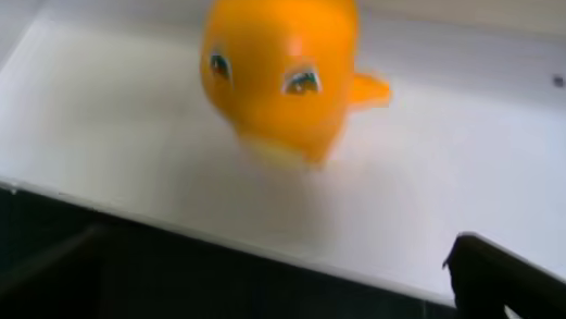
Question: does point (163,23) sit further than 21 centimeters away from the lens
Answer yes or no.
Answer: Yes

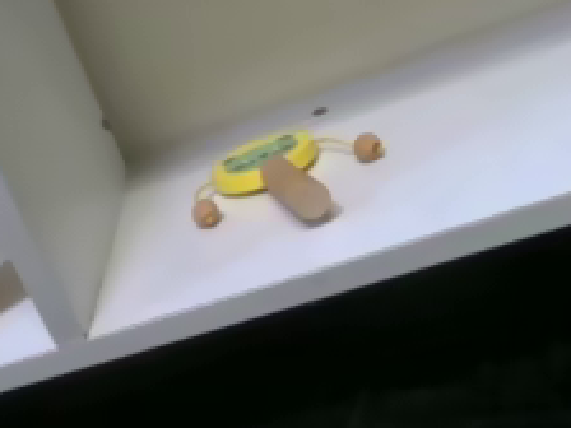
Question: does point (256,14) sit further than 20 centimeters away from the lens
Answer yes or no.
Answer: Yes

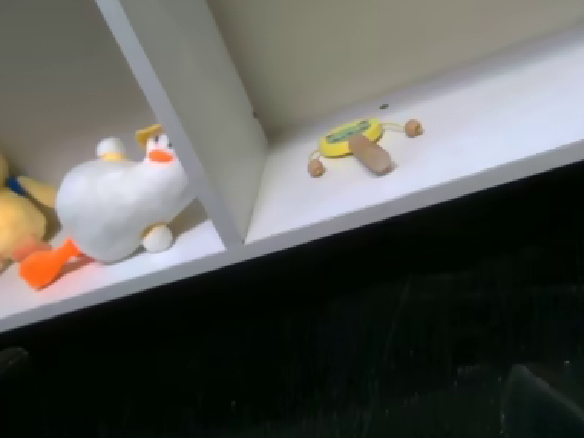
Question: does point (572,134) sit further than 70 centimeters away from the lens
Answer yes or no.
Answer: No

